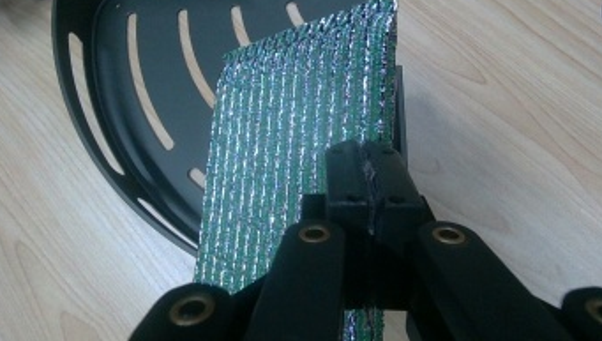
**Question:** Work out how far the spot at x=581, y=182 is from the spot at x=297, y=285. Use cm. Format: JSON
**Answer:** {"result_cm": 21.9}

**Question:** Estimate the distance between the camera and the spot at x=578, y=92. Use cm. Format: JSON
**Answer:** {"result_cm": 22.2}

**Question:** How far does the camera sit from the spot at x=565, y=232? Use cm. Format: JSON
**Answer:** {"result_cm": 20.5}

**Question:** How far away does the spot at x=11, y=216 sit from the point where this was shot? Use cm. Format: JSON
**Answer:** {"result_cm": 26.6}

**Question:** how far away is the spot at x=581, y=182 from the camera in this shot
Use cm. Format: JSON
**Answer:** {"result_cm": 21.0}

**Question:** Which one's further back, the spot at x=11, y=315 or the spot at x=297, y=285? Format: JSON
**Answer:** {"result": "spot at x=11, y=315"}

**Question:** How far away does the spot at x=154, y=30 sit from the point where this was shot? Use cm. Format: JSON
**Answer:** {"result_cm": 28.4}

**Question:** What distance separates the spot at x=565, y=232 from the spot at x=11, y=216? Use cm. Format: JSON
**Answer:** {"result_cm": 34.4}

